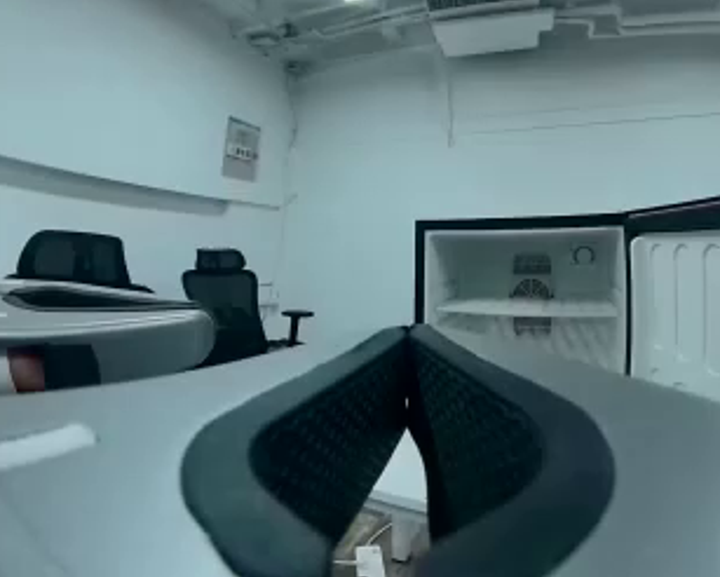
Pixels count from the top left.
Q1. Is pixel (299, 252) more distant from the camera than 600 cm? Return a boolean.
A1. False

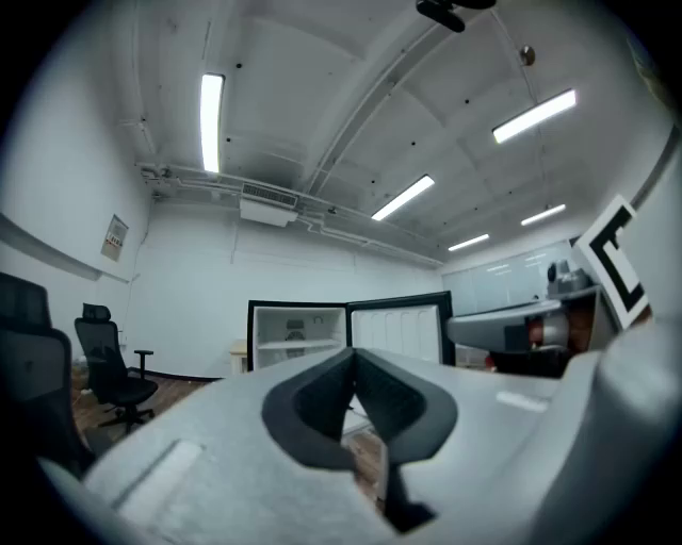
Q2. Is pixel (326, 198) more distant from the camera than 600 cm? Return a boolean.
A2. False

